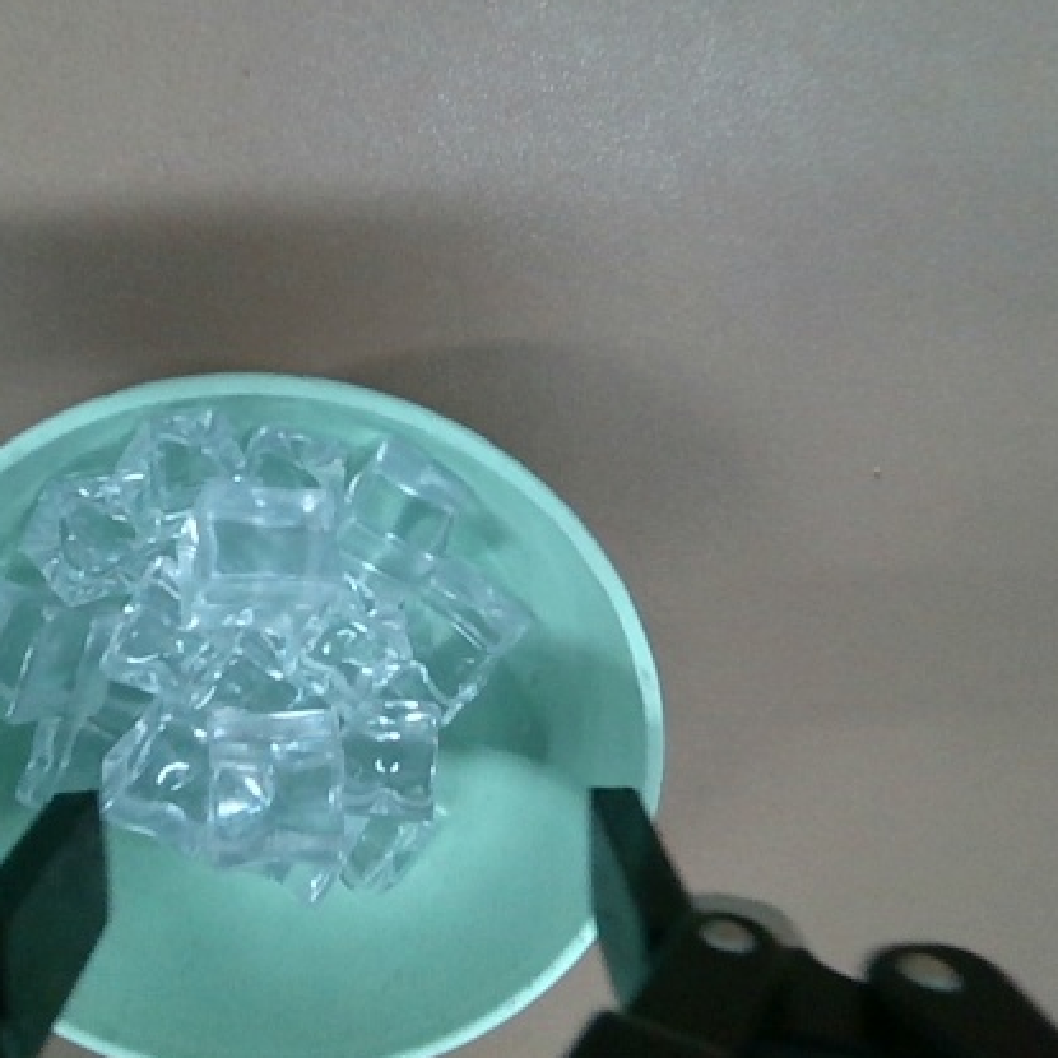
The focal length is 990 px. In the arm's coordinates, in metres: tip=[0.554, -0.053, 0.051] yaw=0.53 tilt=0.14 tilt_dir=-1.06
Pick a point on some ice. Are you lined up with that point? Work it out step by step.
Ice: pixel (279, 763)
Where the gripper would land: (354, 730)
Offset right in the image ≈ -0.015 m
Offset up in the image ≈ -0.006 m
Image right, in the arm's axes = (cos(yaw), sin(yaw)) = (cos(0.53), sin(0.53)) = (0.863, 0.506)
Image up, in the arm's axes = (-sin(yaw), cos(yaw)) = (-0.506, 0.863)
Move = offset right · image right + offset up · image up = -0.015 · (0.863, 0.506) + (-0.006) · (-0.506, 0.863) = (-0.010, -0.013) m
Target = tip + move = (0.554, -0.053) + (-0.010, -0.013) = (0.544, -0.066) m
Distance to move = √((-0.010)² + (-0.013)²) = 0.016 m
Lined up (within 0.02 m)? 0.016 < 0.02, so yes
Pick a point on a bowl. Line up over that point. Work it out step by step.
Bowl: pixel (215, 970)
Where the gripper would land: (354, 730)
Offset right in the image ≈ -0.029 m
Offset up in the image ≈ -0.049 m
Image right, in the arm's axes = (cos(yaw), sin(yaw)) = (cos(0.53), sin(0.53)) = (0.863, 0.506)
Image up, in the arm's axes = (-sin(yaw), cos(yaw)) = (-0.506, 0.863)
Move = offset right · image right + offset up · image up = -0.029 · (0.863, 0.506) + (-0.049) · (-0.506, 0.863) = (0.000, -0.057) m
Target = tip + move = (0.554, -0.053) + (0.000, -0.057) = (0.554, -0.110) m
Distance to move = √(0.000² + (-0.057)²) = 0.057 m
Lined up before moving (within 0.02 m)? 0.057 ≥ 0.02, so no
